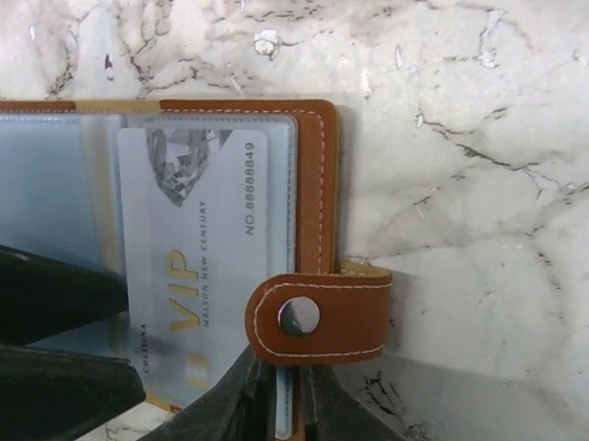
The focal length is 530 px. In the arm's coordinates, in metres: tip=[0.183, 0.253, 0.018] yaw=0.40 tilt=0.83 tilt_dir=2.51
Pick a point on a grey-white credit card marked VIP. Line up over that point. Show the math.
Grey-white credit card marked VIP: pixel (205, 165)
Where the gripper would land: (302, 348)
Offset right in the picture ≈ -0.022 m
Offset up in the picture ≈ 0.054 m
Picture right, in the arm's axes = (cos(yaw), sin(yaw)) = (cos(0.40), sin(0.40)) = (0.921, 0.389)
Picture up, in the arm's axes = (-sin(yaw), cos(yaw)) = (-0.389, 0.921)
Move = offset right · picture right + offset up · picture up = -0.022 · (0.921, 0.389) + 0.054 · (-0.389, 0.921) = (-0.041, 0.041) m
New position = tip + move = (0.183, 0.253) + (-0.041, 0.041) = (0.142, 0.294) m
Distance to move = √((-0.041)² + 0.041²) = 0.058 m
Lined up before the move (within 0.02 m)? 0.058 ≥ 0.02, so no
